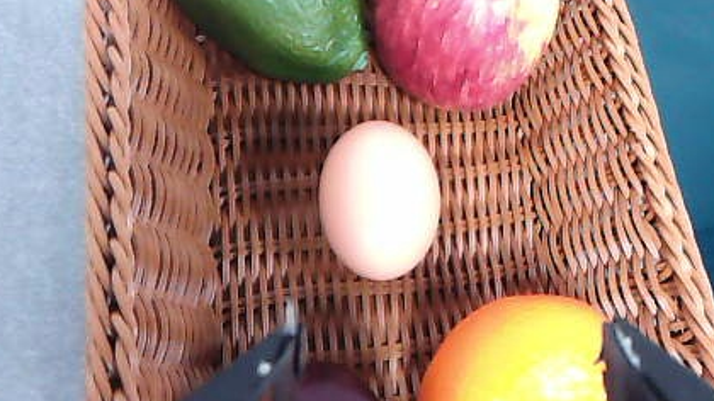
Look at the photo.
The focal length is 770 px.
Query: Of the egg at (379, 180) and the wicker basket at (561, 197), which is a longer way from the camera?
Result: the wicker basket
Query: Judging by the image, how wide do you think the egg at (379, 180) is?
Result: 1.7 inches
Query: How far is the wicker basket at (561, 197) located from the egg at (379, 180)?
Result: 3.3 inches
